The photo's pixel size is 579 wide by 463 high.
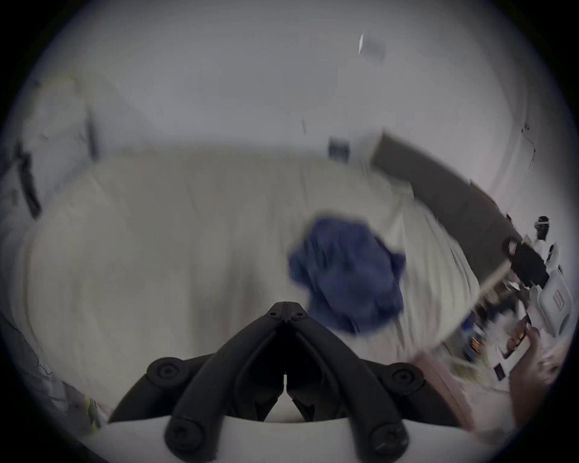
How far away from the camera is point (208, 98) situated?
0.728 metres

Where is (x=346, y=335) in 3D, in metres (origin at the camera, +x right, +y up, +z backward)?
(0.100, -0.183, -0.255)

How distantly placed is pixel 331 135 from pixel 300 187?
2.514ft

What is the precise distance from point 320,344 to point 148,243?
380mm

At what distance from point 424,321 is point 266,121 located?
1204mm

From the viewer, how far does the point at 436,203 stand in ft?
2.133

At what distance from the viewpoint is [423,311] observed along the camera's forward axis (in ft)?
1.032

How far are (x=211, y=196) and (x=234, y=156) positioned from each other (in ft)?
1.176

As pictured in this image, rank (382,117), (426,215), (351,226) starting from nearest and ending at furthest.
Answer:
(351,226) → (426,215) → (382,117)

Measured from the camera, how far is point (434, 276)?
404 millimetres

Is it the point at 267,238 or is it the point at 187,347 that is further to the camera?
the point at 267,238

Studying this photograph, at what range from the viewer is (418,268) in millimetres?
418

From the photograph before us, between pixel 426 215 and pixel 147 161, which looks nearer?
pixel 147 161

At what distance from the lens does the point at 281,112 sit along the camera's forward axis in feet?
2.948

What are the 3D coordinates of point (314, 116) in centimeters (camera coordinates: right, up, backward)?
(16.5, 76.4, -95.2)

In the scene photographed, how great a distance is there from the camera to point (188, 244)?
309mm

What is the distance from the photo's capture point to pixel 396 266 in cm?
38.6

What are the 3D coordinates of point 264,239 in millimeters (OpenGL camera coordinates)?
(-55, -16, -373)

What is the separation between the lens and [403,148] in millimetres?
847

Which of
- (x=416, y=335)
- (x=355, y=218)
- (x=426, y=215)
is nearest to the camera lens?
(x=416, y=335)

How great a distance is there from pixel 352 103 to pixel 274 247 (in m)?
1.174

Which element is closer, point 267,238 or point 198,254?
point 198,254

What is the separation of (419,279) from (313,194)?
0.431m
